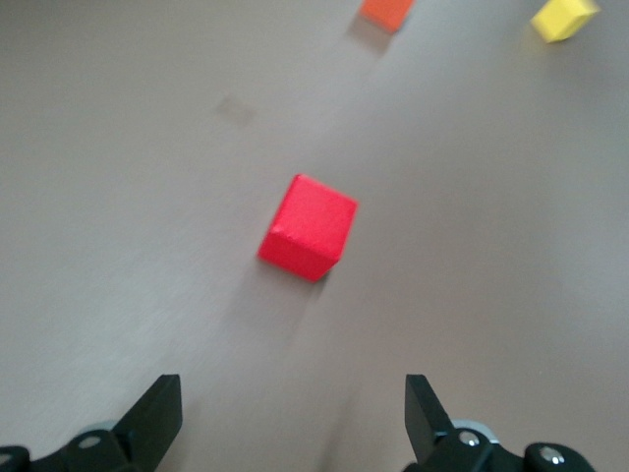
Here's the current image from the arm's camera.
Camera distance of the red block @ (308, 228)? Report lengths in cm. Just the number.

24.5

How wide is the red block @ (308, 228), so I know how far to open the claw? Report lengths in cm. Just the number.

5.0

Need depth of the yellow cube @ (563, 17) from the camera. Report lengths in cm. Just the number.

55.9

